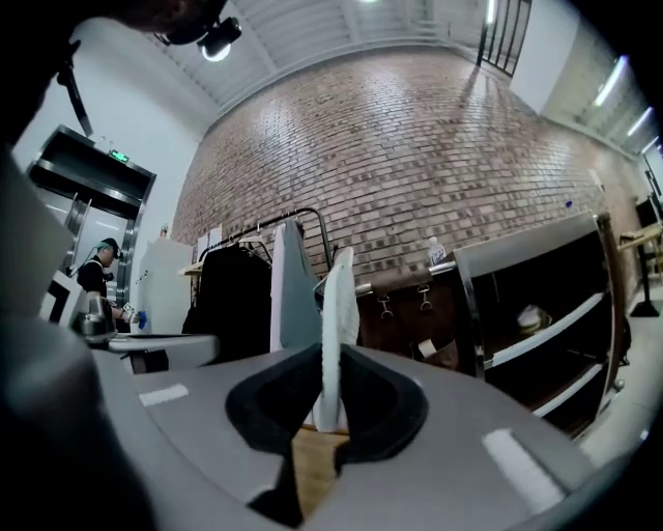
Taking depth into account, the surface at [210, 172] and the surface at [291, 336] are 2.50 m apart.
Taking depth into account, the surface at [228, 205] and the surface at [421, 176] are 1.67 m apart.
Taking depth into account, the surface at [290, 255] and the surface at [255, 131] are 2.21 m apart.
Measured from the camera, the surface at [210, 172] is 1.65 m away.
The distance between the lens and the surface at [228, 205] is 1.33 m.
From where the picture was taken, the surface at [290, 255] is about 0.48 m away.
